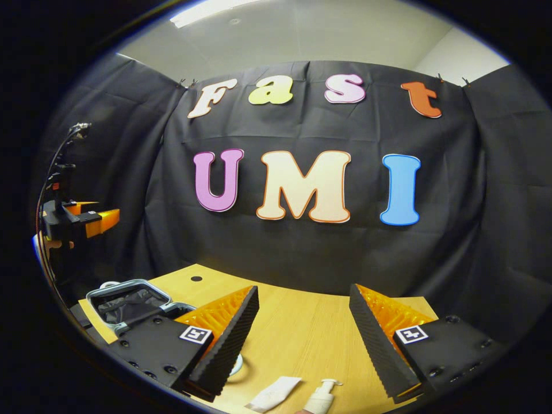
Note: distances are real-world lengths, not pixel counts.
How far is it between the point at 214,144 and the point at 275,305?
86.4 centimetres

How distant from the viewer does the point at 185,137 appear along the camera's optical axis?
0.924 m

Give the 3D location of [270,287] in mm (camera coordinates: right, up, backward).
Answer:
(-34, -382, -713)

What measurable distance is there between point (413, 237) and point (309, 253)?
1.434 feet

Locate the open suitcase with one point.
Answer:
(128, 299)

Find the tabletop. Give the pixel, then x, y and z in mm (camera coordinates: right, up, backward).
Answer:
(295, 328), at (40, -411, -440)

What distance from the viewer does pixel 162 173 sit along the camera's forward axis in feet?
3.207

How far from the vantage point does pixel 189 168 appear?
902 millimetres

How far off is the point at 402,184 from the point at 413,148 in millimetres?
198

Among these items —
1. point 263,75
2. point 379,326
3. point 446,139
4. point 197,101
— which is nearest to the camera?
point 379,326

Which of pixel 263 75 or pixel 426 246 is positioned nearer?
pixel 426 246

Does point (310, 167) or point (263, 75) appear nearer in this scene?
point (310, 167)

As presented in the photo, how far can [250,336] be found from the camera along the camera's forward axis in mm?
394

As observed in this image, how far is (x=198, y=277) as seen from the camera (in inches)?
30.31

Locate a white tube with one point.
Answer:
(274, 394)

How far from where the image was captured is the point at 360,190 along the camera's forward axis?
651 mm

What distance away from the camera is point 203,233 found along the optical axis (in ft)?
2.878

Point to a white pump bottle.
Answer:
(322, 395)

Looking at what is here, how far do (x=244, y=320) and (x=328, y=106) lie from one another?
0.894 meters

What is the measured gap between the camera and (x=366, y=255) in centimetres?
64.3

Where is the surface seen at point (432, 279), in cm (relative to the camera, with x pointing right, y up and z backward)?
(67.6, -36.8, -53.4)
